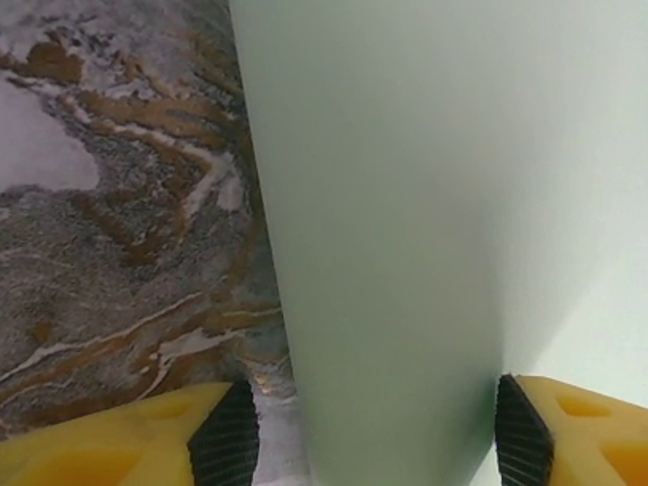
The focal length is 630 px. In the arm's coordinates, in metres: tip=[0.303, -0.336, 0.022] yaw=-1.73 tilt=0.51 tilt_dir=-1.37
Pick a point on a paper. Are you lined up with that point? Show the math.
Paper: at (467, 110)
Spot straight below the gripper: (355, 390)
Offset right in the image ≈ 0.017 m
Offset up in the image ≈ 0.043 m
Image right, in the arm's axes = (cos(yaw), sin(yaw)) = (cos(-1.73), sin(-1.73)) = (-0.159, -0.987)
Image up, in the arm's axes = (-sin(yaw), cos(yaw)) = (0.987, -0.159)
Move = offset right * image right + offset up * image up = 0.017 * (-0.159, -0.987) + 0.043 * (0.987, -0.159) = (0.040, -0.024) m
New position = tip + move = (0.303, -0.336) + (0.040, -0.024) = (0.343, -0.360) m
Length of the move = sqrt(0.040^2 + (-0.024)^2) = 0.047 m
Lined up (within 0.02 m)? 0.047 >= 0.02, so no
